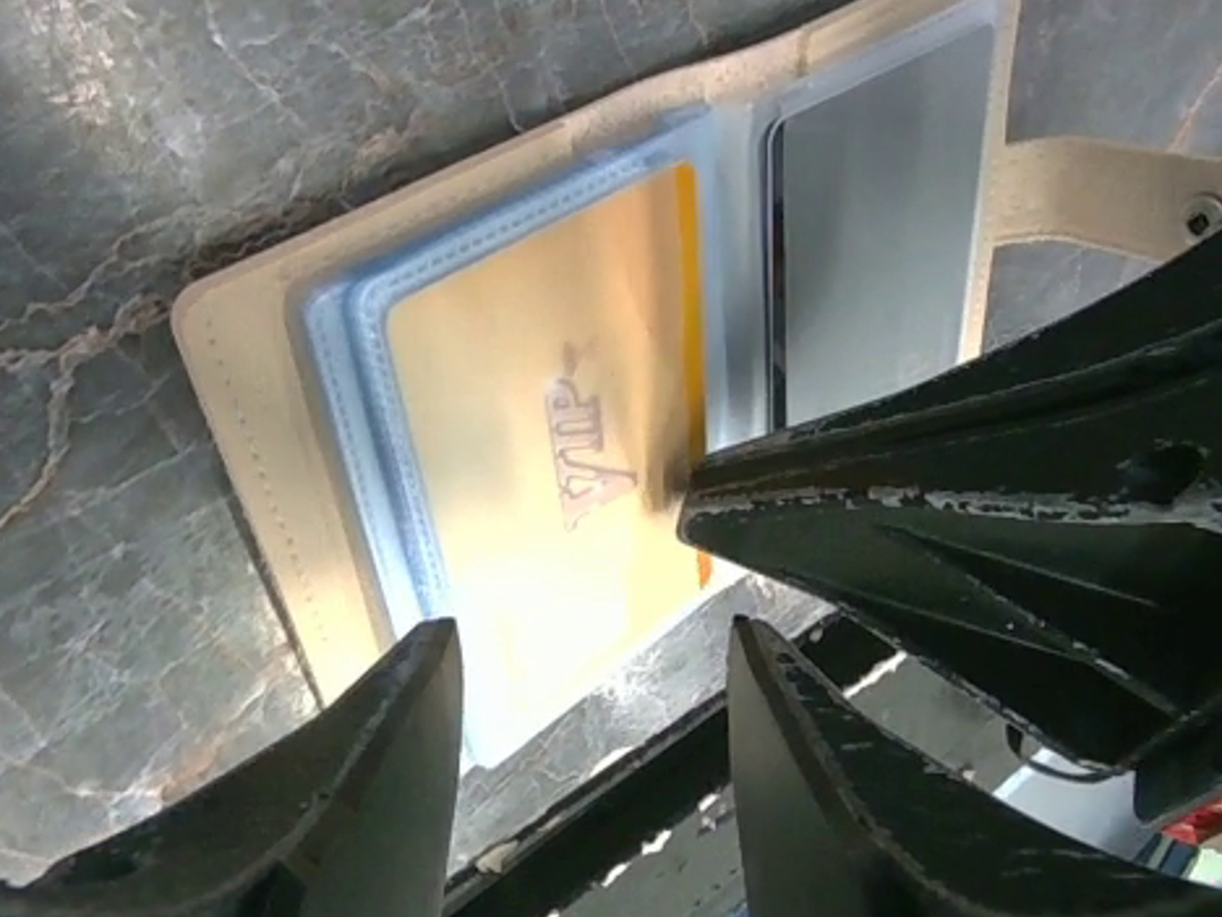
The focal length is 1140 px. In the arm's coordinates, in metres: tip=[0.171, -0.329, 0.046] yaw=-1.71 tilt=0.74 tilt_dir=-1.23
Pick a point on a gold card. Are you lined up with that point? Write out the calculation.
Gold card: pixel (547, 351)
Where the gripper would land if it went straight down: (474, 551)
Offset right in the picture: about 0.014 m
Offset up in the picture: about 0.028 m
Picture right, in the arm's axes = (cos(yaw), sin(yaw)) = (cos(-1.71), sin(-1.71)) = (-0.139, -0.990)
Picture up, in the arm's axes = (-sin(yaw), cos(yaw)) = (0.990, -0.139)
Move = offset right * picture right + offset up * picture up = 0.014 * (-0.139, -0.990) + 0.028 * (0.990, -0.139) = (0.026, -0.018) m
Target = tip + move = (0.171, -0.329) + (0.026, -0.018) = (0.197, -0.347) m
Length of the move = sqrt(0.026^2 + (-0.018)^2) = 0.032 m
Lined up (within 0.02 m)? 0.032 >= 0.02, so no
